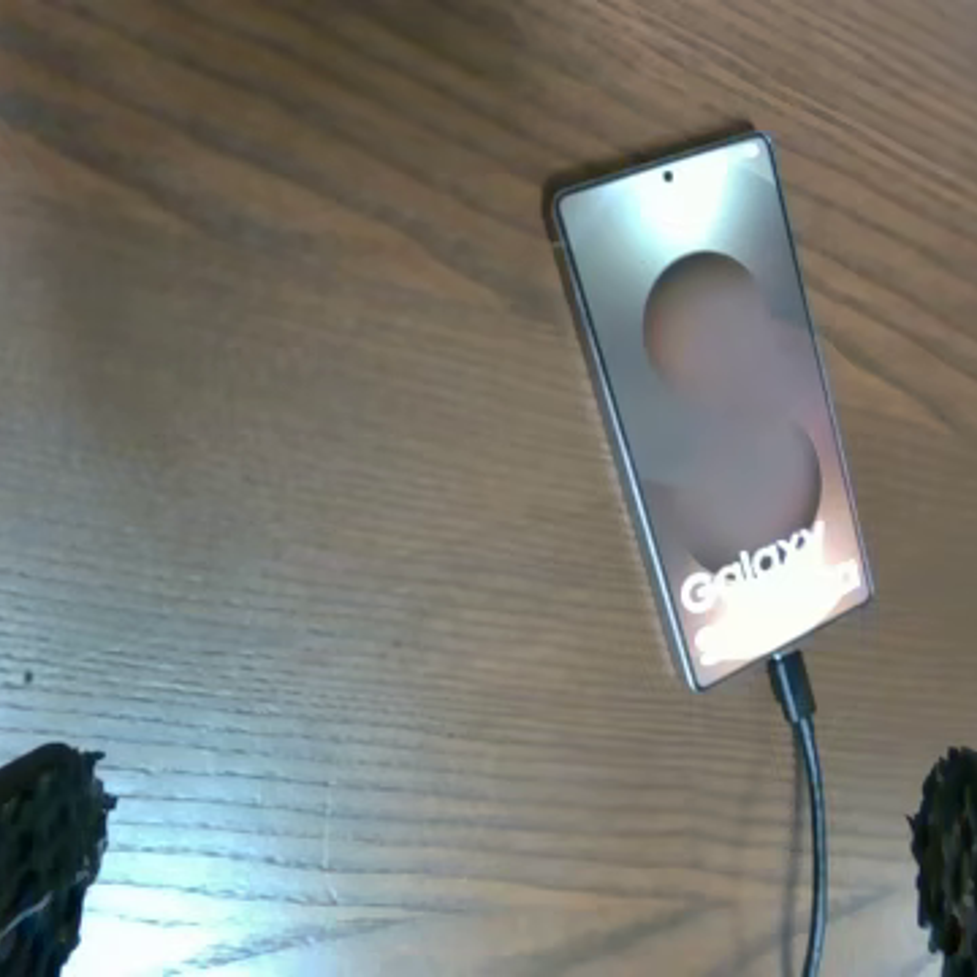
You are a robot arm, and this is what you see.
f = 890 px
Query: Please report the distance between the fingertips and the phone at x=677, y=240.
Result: 20.2 centimeters.
